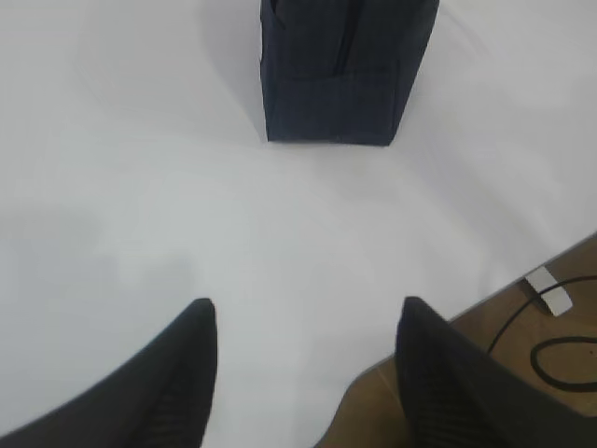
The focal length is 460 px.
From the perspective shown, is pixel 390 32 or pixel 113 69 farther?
pixel 113 69

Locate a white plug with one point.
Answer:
[550, 290]

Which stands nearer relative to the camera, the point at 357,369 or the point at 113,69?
the point at 357,369

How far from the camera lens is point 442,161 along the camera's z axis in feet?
1.429

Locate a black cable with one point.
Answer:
(535, 355)

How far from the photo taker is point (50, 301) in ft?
1.191

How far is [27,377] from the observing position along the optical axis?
33.4 cm

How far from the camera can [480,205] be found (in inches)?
16.22

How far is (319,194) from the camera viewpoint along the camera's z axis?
41.5cm

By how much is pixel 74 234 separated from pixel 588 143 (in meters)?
0.484

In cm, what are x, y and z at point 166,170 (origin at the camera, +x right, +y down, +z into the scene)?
(-12.3, -3.6, 42.8)

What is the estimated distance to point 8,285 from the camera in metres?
0.370

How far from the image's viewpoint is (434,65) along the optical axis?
503mm

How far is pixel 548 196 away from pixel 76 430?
0.441 metres

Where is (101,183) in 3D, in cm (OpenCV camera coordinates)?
(-17.9, -2.3, 42.0)

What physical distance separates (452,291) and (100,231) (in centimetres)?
29.9

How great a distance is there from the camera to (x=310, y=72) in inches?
14.45

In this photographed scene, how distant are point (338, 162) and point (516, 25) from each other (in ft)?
0.963
